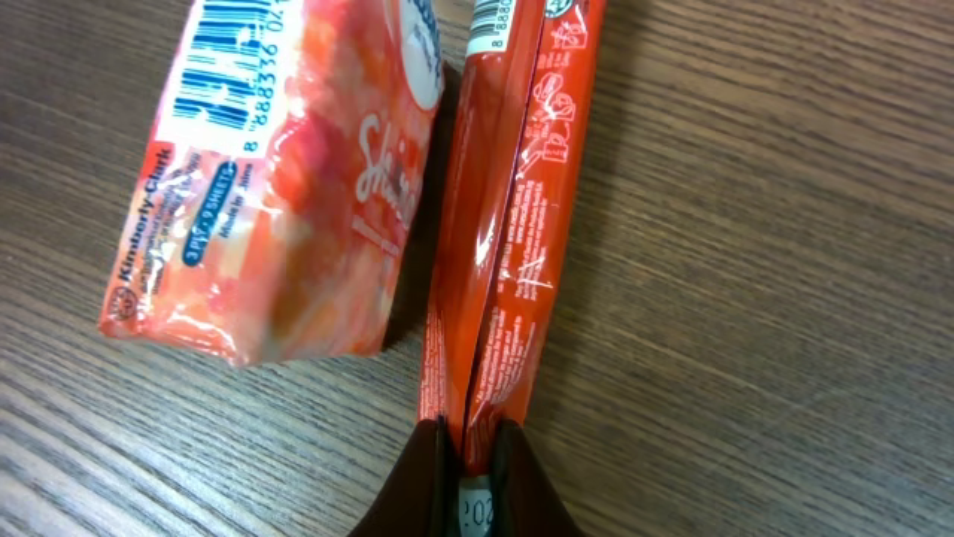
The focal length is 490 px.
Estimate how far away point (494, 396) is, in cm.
9.1
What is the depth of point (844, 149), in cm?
10.3
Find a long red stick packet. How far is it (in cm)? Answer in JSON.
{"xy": [501, 248], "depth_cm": 9.4}
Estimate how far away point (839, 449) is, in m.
0.094
